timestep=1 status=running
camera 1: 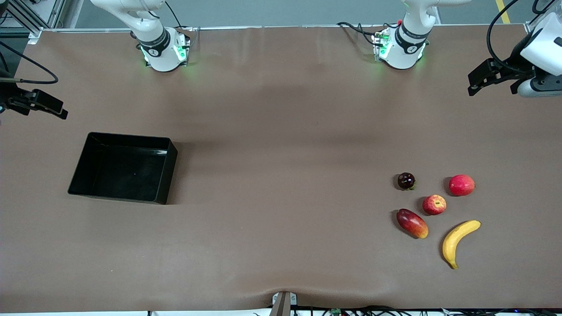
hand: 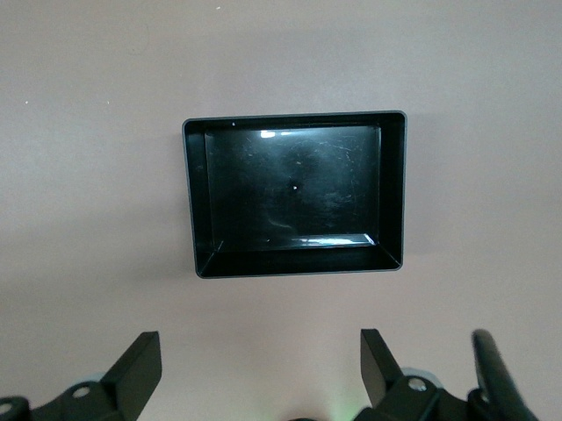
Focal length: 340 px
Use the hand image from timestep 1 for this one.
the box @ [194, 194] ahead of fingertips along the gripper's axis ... 14.4 in
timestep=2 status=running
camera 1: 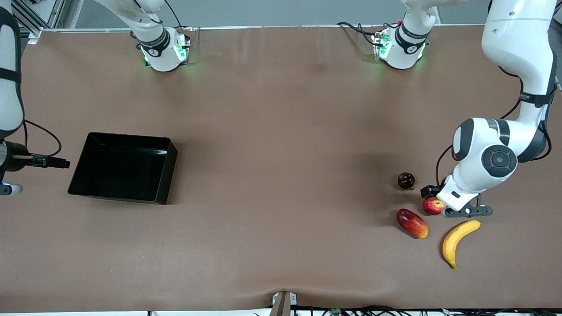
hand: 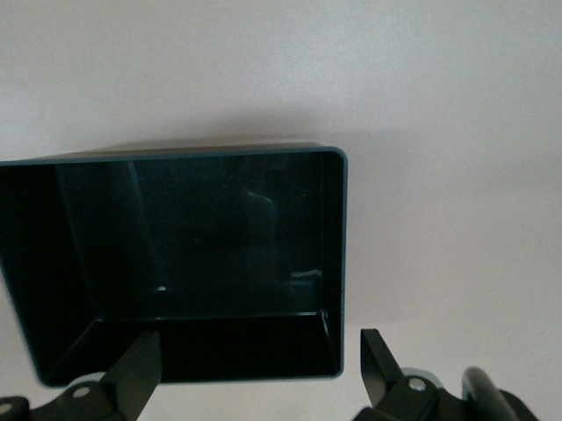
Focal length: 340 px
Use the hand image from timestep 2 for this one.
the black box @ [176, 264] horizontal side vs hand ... left
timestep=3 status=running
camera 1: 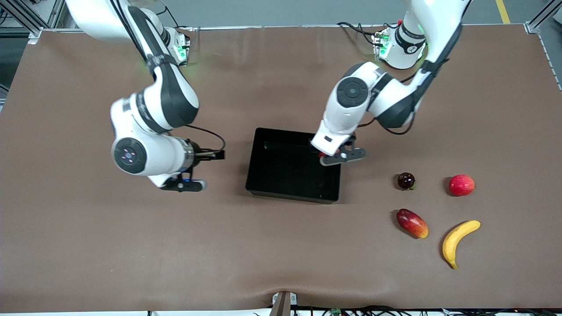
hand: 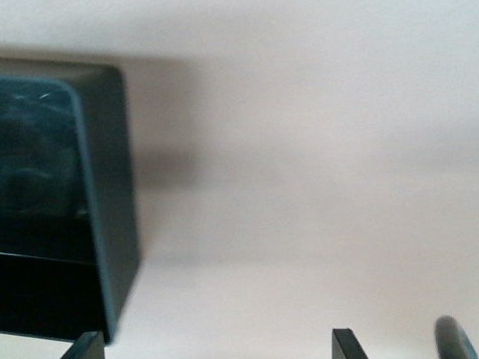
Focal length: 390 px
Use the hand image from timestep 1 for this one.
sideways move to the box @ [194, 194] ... 4.8 in left
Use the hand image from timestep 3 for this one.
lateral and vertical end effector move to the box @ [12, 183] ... 8.2 in left, 1.8 in up
